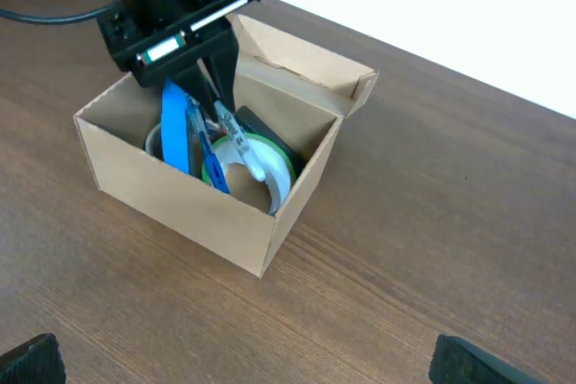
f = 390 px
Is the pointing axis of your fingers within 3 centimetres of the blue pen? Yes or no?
No.
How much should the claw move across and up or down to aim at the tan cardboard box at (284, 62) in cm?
Right: 3.8 centimetres, then up: 4.1 centimetres.
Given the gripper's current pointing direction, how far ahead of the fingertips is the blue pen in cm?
Roughly 26.6 centimetres.
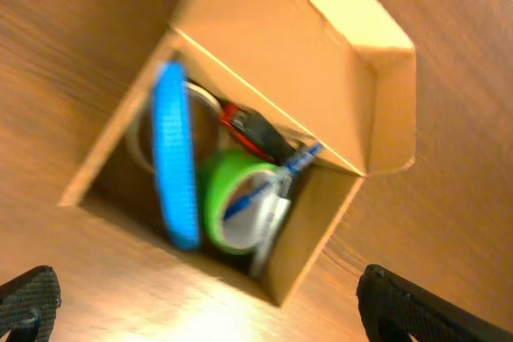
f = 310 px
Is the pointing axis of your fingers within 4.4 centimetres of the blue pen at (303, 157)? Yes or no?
No.
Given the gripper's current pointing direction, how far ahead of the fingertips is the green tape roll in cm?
Roughly 16.8 centimetres.
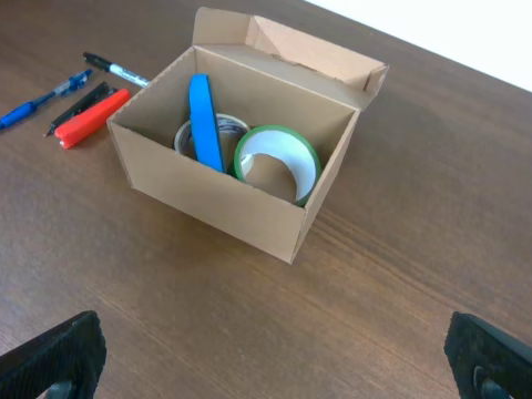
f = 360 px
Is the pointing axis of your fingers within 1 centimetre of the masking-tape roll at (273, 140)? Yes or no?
No.
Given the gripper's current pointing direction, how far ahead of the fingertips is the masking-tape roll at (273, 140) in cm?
Roughly 29.6 centimetres.
